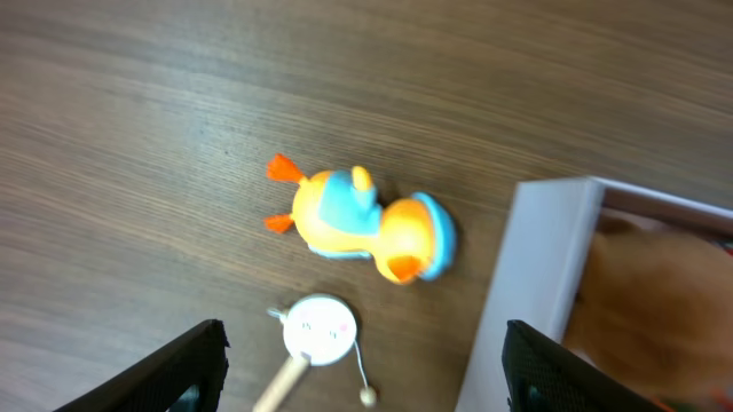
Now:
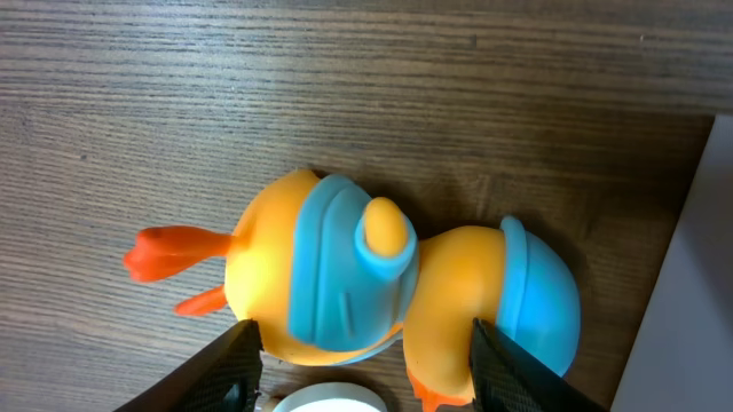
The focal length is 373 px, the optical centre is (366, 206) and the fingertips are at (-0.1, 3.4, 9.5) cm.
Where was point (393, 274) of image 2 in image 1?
[364, 202]
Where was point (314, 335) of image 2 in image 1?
[329, 219]
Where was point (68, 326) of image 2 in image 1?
[175, 247]
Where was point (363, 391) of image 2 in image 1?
[342, 300]
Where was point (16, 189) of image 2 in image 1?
[181, 162]
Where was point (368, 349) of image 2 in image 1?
[353, 240]
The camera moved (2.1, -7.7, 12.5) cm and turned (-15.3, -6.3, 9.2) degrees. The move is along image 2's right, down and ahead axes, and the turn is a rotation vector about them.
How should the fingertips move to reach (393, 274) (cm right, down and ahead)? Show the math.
Match in image 1: (364, 202)
Lens distortion: small
Without the rotation = (364, 202) rotated by (15.3, 6.3, -9.2) degrees = (397, 97)
Shift in y = 97 − 274 = -177 px
Pixels from centre = 97 − 206 = -109 px
Depth = (focal length × move down − pixels from centre × move ahead) ÷ shift = (373 × (-7.7) − (-109) × 12.5) ÷ (-177) = (-2872.1 − (-1362.5)) ÷ (-177) = -1509.6 ÷ (-177) = 8.5 cm
Right of the camera = (x − centre x) × depth ÷ focal length = (393 − 366) × 8.5 ÷ 373 = 0.6 cm
Down from the camera = (y − centre y) × depth ÷ focal length = (274 − 206) × 8.5 ÷ 373 = 1.5 cm
Offset = (right, down, depth) − fingertips = (0.6, 1.5, 8.5) − (-0.1, 3.4, 9.5) = (0.7, -1.9, -1.0) cm
Between the fingers? no
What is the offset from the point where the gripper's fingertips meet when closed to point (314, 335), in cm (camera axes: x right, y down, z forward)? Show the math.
Match in image 1: (329, 219)
Lens distortion: small
Without the rotation = (329, 219) rotated by (15.3, 6.3, -9.2) degrees = (364, 121)
Shift in y = 121 − 335 = -214 px
Pixels from centre = 121 − 206 = -85 px
Depth = (focal length × move down − pixels from centre × move ahead) ÷ shift = (373 × (-7.7) − (-85) × 12.5) ÷ (-214) = (-2872.1 − (-1062.5)) ÷ (-214) = -1809.6 ÷ (-214) = 8.5 cm
Right of the camera = (x − centre x) × depth ÷ focal length = (314 − 366) × 8.5 ÷ 373 = -1.2 cm
Down from the camera = (y − centre y) × depth ÷ focal length = (335 − 206) × 8.5 ÷ 373 = 2.9 cm
Offset = (right, down, depth) − fingertips = (-1.2, 2.9, 8.5) − (-0.1, 3.4, 9.5) = (-1.1, -0.5, -1.0) cm
Between the fingers? yes
